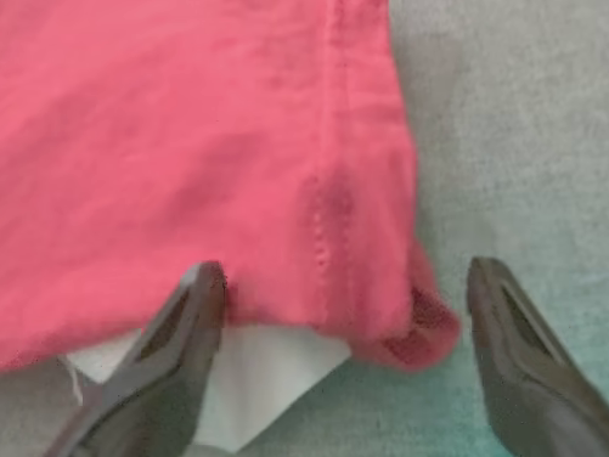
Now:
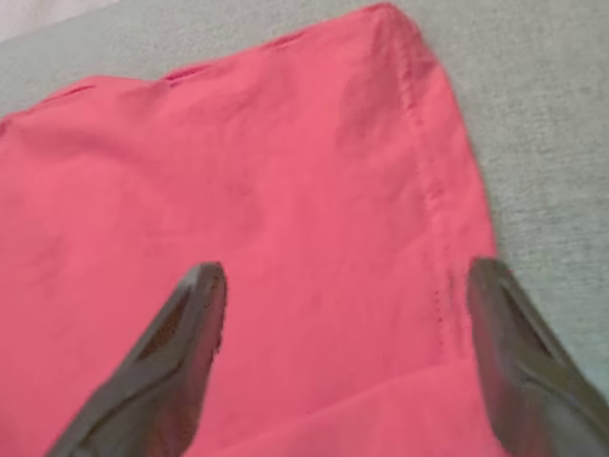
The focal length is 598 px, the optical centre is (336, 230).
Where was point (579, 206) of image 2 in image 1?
out of view
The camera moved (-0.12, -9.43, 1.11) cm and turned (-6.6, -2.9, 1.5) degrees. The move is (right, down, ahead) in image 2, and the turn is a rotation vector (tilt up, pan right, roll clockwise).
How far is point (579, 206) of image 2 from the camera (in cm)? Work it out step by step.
Same point in image 1: out of view, so can't triangulate
Depth by eye: about 16.2 cm
